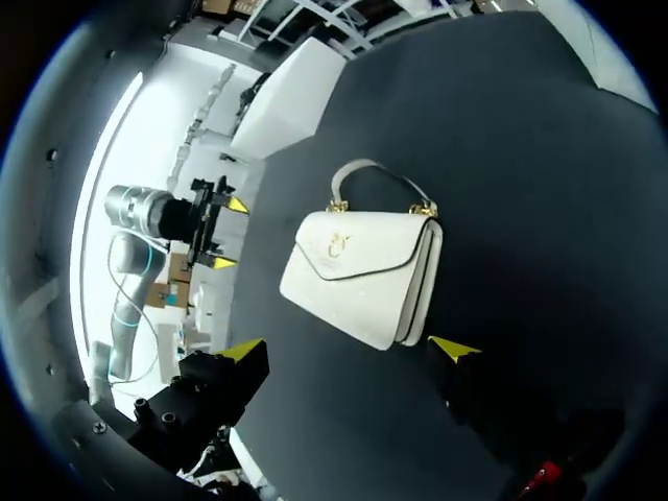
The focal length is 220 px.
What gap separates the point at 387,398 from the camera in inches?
8.76

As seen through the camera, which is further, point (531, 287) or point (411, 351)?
point (411, 351)

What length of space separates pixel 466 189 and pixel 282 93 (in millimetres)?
454

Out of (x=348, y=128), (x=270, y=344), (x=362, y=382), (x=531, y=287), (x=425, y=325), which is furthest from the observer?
(x=270, y=344)

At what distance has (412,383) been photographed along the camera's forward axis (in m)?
0.208

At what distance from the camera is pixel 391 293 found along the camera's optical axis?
18.9cm

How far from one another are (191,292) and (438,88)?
276.8 centimetres

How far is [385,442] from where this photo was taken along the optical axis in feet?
0.670

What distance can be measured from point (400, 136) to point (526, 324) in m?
0.293

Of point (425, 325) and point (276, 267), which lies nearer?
point (425, 325)

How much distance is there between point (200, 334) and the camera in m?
2.130

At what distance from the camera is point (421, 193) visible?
246 millimetres

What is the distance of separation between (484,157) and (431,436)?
317mm

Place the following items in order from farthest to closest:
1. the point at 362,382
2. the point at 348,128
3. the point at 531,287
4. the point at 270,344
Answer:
the point at 270,344
the point at 348,128
the point at 362,382
the point at 531,287

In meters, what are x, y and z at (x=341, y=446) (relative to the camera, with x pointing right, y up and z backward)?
(-0.006, -0.283, -0.245)

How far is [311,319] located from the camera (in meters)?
0.347

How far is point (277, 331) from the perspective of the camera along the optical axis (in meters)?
0.418

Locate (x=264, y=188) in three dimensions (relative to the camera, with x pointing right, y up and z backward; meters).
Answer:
(-0.250, 0.217, -0.625)

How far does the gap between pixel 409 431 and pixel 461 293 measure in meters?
0.170

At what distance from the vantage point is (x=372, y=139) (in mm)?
328

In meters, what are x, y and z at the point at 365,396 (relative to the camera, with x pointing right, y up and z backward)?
(0.026, -0.176, -0.244)

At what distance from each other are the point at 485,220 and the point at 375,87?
0.364 meters

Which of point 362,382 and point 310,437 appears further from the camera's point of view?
point 310,437
